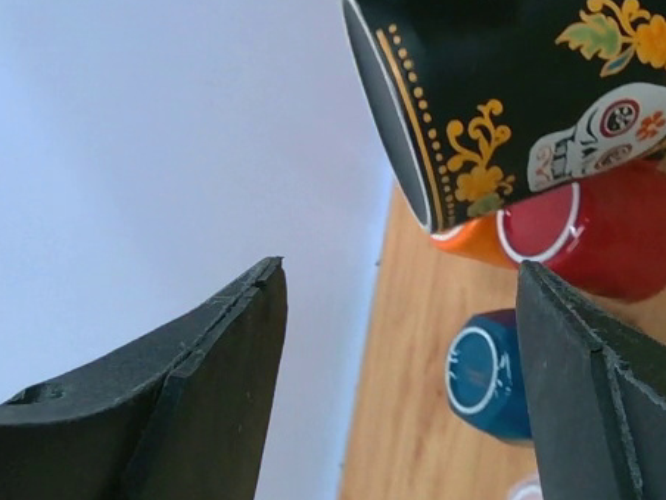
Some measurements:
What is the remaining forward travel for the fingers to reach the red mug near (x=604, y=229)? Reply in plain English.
The forward distance from the fingertips along the tool axis to the red mug near (x=604, y=229) is 12.7 cm.
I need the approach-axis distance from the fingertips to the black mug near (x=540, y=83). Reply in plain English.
To be level with the black mug near (x=540, y=83), the gripper must still advance 7.6 cm.
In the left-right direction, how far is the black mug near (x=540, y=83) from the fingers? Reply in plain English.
The side-to-side move that centers the gripper on the black mug near (x=540, y=83) is 4.4 cm to the right.
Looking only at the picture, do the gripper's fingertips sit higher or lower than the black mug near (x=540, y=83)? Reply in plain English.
The gripper's fingertips are lower in the picture.
